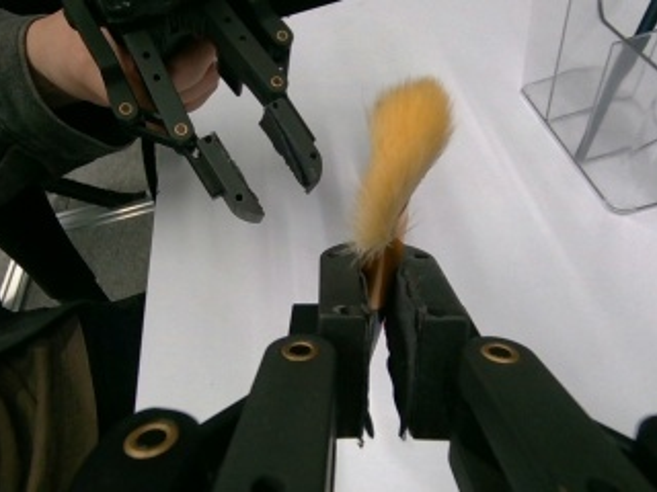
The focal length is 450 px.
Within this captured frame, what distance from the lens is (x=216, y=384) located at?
246 millimetres

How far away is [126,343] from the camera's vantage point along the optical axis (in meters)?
0.42

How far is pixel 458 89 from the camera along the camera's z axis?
13.29 inches

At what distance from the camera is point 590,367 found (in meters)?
0.21

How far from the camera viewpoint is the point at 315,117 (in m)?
0.36

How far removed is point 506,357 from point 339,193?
241mm

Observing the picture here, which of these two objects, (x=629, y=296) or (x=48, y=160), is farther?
(x=48, y=160)

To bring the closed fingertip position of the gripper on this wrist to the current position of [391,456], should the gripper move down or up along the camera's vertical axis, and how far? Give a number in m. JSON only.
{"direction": "down", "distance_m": 0.091}

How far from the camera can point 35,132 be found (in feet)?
0.93

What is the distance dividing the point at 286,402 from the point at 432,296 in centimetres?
3.5

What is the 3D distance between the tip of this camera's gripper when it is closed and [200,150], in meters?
0.11

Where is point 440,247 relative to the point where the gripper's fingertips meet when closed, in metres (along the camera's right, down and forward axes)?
(0.057, -0.006, 0.151)

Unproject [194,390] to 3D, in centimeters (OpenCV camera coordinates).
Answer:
(-7.5, 8.0, 24.7)

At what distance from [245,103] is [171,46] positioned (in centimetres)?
17.7

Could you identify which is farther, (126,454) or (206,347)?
(206,347)

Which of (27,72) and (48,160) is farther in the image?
(48,160)

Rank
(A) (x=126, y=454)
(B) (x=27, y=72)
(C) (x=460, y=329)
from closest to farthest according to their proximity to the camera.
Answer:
(A) (x=126, y=454)
(C) (x=460, y=329)
(B) (x=27, y=72)

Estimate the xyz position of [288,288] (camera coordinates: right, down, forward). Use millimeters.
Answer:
(-24, 26, 271)

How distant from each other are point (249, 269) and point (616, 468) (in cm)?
25.2

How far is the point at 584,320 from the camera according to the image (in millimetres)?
220

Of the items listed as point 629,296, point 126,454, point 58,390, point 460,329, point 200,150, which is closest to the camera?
point 126,454

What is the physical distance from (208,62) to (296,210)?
110mm

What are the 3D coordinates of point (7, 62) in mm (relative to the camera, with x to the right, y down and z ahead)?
(-187, -107, 257)

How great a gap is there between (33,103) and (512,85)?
320 mm

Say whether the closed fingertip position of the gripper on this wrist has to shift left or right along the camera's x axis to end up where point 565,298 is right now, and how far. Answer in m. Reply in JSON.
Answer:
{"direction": "right", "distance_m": 0.113}

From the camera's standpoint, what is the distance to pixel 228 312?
271 millimetres

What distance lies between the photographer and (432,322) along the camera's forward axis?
7.4 centimetres
